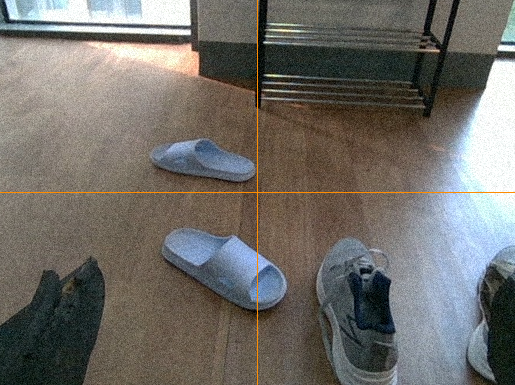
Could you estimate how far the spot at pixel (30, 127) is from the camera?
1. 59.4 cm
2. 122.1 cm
2.
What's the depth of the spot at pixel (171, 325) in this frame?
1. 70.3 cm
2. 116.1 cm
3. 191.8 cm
1.
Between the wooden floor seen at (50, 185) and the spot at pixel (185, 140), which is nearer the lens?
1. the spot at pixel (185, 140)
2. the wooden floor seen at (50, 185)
2.
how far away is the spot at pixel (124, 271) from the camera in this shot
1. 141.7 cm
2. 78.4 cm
2.
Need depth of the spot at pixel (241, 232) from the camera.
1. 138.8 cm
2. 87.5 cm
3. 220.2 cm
2.
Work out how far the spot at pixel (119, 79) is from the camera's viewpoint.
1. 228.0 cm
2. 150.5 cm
2.
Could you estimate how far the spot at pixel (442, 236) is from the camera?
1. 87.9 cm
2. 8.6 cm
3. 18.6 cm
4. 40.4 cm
1.
